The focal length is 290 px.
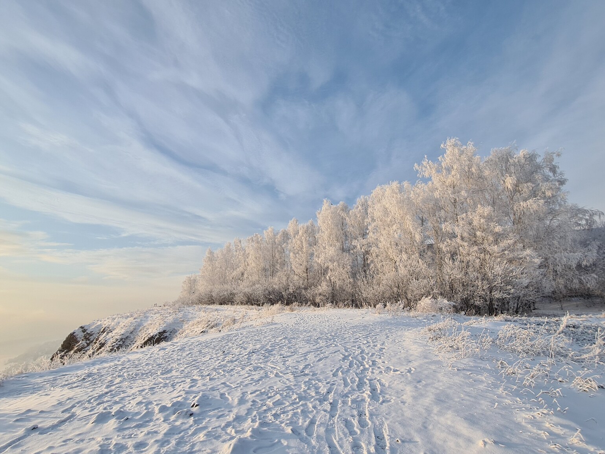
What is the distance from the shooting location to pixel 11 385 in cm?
651

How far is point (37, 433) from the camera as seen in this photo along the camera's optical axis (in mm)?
3731

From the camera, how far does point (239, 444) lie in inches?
132

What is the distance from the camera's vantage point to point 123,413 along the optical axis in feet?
14.0

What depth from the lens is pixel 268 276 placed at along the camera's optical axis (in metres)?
39.6

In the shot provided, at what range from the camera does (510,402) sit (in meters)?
4.38

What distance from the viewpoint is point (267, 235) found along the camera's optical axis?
42059 millimetres

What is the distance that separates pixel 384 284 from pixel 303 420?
1790 cm

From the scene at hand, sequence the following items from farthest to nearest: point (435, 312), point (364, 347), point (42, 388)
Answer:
point (435, 312), point (364, 347), point (42, 388)

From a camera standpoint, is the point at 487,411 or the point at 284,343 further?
the point at 284,343

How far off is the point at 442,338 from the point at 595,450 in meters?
4.99

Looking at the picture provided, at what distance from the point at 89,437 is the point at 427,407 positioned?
4.59 metres

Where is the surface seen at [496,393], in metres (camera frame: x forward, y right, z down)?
(4.73, 3.21, 2.75)

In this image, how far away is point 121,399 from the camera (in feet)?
16.4

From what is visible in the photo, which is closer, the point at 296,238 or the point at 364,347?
the point at 364,347

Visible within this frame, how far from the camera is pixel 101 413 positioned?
4.24 metres

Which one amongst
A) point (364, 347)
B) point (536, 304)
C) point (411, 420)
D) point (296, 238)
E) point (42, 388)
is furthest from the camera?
point (296, 238)

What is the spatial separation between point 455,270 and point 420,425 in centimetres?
1550

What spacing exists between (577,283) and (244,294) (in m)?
30.5

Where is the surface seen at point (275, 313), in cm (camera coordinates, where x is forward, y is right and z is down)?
(1941, -182, 592)

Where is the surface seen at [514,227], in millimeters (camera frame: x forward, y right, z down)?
(19673, 14541, 94)

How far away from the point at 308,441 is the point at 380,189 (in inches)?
1063

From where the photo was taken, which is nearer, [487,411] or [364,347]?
[487,411]
